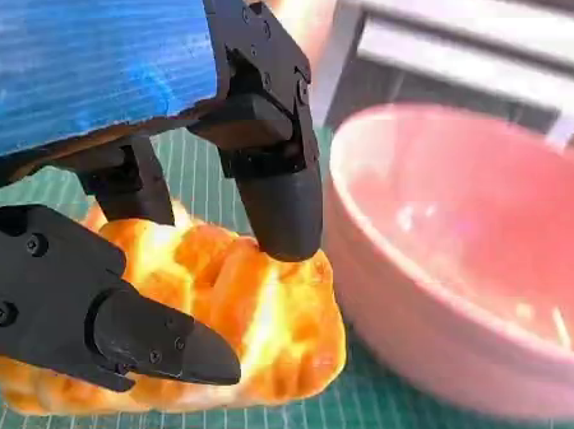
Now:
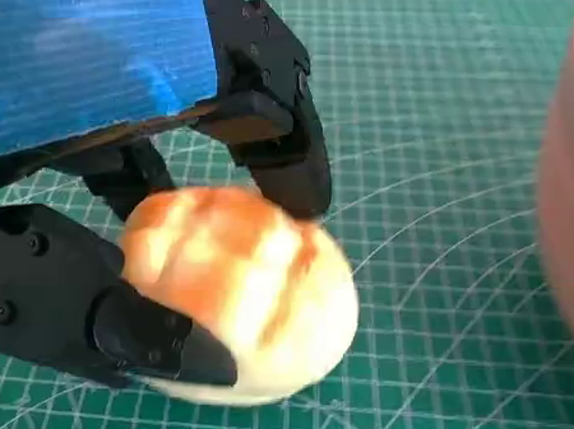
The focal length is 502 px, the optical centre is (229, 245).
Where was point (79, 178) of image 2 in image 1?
hidden
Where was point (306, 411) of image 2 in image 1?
hidden
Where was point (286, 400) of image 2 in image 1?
hidden
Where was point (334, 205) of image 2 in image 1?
hidden
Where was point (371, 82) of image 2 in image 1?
hidden
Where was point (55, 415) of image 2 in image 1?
hidden
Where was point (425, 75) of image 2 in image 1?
hidden
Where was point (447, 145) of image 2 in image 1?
hidden
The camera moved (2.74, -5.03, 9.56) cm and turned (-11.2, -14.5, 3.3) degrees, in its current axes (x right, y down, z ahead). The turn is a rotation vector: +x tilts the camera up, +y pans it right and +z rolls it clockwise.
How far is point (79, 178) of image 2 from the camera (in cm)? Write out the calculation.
In image 1: hidden, so can't triangulate
Depth ≈ 22.9 cm
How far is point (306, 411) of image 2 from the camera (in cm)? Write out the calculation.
In image 1: hidden, so can't triangulate
Depth ≈ 16.2 cm
